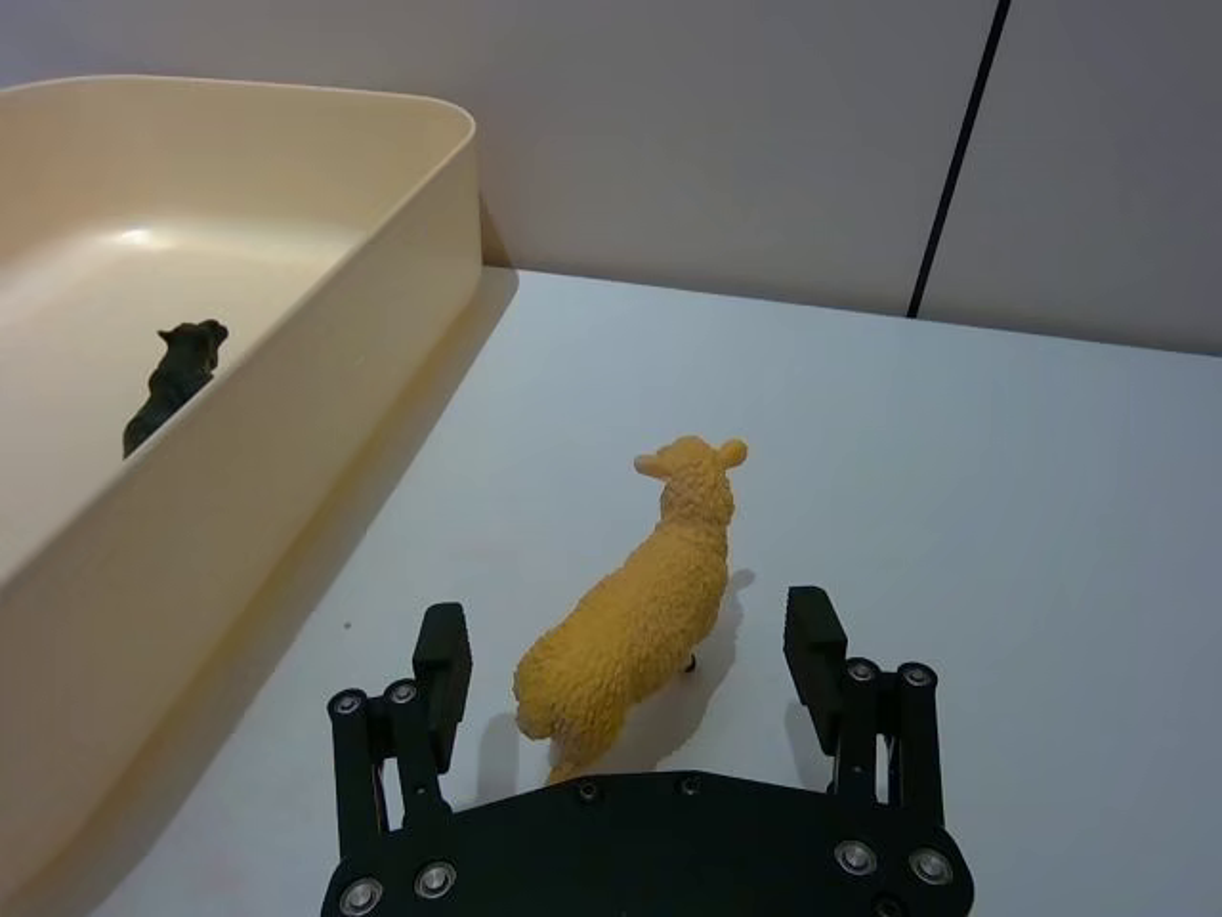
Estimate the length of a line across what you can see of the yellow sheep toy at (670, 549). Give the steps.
Actual size: about 8.8 cm
Opposite edges: (555, 749), (734, 440)
Apparent size = sqrt((734 - 555)^2 + (749 - 440)^2) = 357 px
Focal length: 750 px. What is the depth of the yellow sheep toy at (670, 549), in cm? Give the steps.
Distance = focal length * actual size / apparent size = 750 * 8.8 / 357 = 18.5 cm
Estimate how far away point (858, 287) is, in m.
0.355
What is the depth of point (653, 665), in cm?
17.0
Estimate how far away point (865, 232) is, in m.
0.334
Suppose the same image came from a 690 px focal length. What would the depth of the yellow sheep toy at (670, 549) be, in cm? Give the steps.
Distance = focal length * actual size / apparent size = 690 * 8.8 / 357 = 17.0 cm
